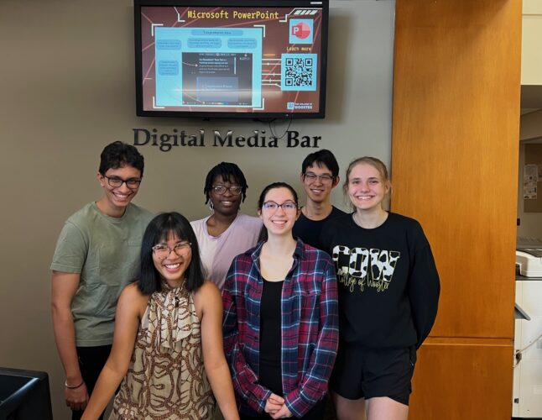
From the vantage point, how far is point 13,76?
103 inches

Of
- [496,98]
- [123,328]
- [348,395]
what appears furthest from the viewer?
[496,98]

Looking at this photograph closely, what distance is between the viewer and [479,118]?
8.08 ft

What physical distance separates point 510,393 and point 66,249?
2672 millimetres

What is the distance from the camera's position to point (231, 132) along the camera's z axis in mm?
2625

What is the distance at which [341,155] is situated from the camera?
8.62 ft

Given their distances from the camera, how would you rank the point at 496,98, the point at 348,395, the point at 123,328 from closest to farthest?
the point at 123,328
the point at 348,395
the point at 496,98

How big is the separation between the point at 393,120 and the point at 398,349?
1.46 metres

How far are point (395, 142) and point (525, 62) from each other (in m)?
1.06

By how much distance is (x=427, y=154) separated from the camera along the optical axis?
98.3 inches

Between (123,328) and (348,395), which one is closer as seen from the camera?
(123,328)

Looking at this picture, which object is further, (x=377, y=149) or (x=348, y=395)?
(x=377, y=149)

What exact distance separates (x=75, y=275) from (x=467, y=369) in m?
2.34

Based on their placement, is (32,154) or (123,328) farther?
(32,154)

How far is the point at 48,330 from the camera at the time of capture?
2.68 meters

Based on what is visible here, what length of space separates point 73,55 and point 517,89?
282cm

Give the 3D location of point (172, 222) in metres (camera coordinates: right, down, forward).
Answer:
(-0.37, 0.05, 1.50)

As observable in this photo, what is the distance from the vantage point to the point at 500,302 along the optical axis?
8.19ft

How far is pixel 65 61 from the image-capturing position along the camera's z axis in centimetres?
260

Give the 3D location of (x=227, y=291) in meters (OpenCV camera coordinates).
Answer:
(-0.18, 0.33, 1.62)

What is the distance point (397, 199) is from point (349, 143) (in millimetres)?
478

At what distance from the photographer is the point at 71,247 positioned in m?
1.62

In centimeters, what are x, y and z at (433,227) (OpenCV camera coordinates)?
(103, 11, 252)
